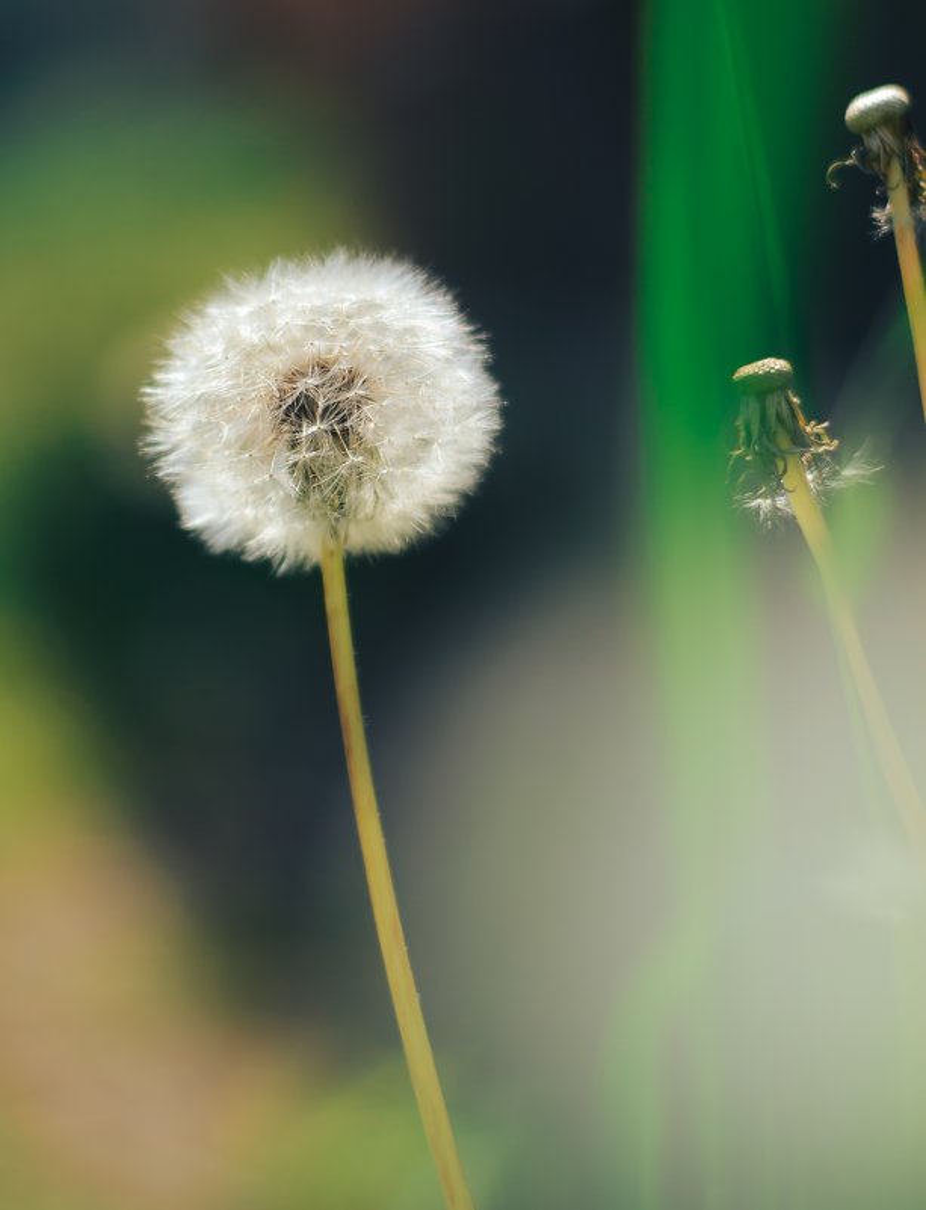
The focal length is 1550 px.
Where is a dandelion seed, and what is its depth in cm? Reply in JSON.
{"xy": [321, 411], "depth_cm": 18.8}
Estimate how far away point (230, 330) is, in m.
0.199
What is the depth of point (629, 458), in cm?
24.1
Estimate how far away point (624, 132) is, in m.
0.245
